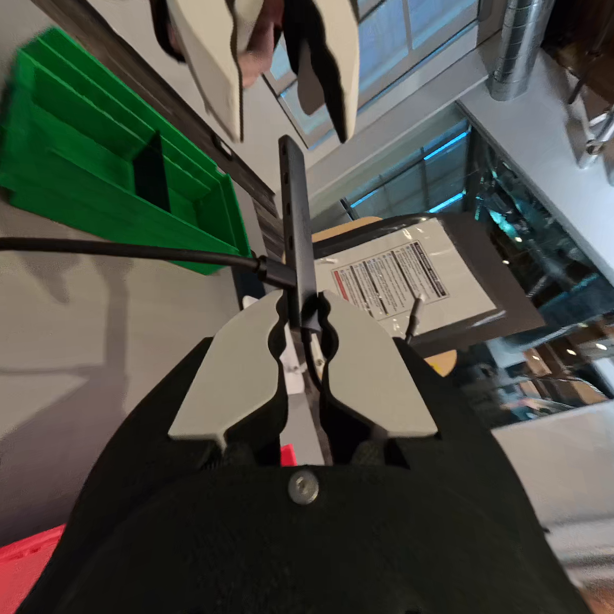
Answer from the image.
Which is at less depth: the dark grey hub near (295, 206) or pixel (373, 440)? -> pixel (373, 440)
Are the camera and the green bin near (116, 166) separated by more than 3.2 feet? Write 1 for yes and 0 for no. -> 0
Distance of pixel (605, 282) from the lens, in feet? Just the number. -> 9.0
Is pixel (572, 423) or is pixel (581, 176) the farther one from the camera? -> pixel (572, 423)
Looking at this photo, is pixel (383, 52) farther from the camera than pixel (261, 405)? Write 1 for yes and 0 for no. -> 1
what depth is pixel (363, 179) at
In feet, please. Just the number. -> 11.3
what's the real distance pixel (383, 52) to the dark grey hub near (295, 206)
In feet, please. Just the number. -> 11.9
